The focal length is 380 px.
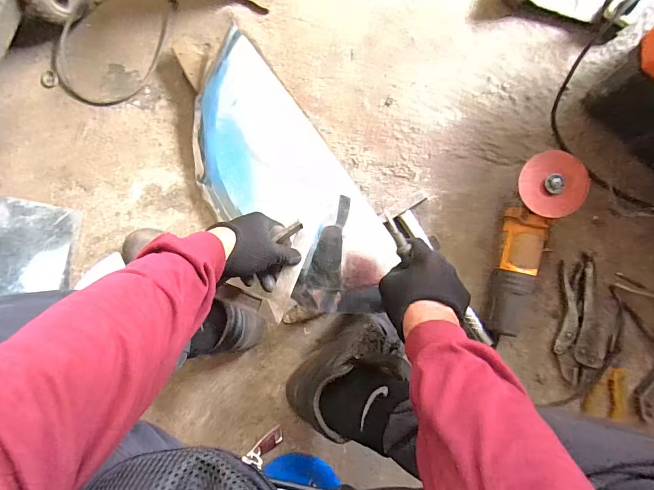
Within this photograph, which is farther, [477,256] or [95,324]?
[477,256]

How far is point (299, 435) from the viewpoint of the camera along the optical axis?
69.3 cm

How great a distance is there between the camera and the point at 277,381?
0.700 metres

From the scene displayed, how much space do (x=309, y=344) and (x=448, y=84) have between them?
1.767ft

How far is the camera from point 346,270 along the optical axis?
22.99 inches

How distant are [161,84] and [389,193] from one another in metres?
0.506

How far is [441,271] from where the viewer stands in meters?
0.458

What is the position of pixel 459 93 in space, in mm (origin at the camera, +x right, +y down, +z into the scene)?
(235, -276, 713)

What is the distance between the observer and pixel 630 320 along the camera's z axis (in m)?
0.666

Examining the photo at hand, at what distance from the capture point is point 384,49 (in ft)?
2.349

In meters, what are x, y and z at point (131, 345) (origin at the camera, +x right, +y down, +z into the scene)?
(-0.147, 0.075, 0.267)

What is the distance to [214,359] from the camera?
2.291ft

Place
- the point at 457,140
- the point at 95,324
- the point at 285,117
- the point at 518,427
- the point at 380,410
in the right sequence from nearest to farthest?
the point at 95,324 < the point at 518,427 < the point at 380,410 < the point at 285,117 < the point at 457,140

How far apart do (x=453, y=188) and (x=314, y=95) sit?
31.0cm

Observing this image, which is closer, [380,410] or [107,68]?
[380,410]

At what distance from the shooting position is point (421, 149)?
706 millimetres

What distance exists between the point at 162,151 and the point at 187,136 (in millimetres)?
65

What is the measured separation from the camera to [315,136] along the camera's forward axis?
24.82 inches

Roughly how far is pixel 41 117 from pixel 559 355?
1094mm

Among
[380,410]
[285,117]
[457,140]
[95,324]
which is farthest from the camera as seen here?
[457,140]

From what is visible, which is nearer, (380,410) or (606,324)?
(380,410)

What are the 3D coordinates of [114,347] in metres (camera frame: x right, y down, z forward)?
(-0.154, 0.074, 0.257)

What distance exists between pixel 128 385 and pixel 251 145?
0.485 m
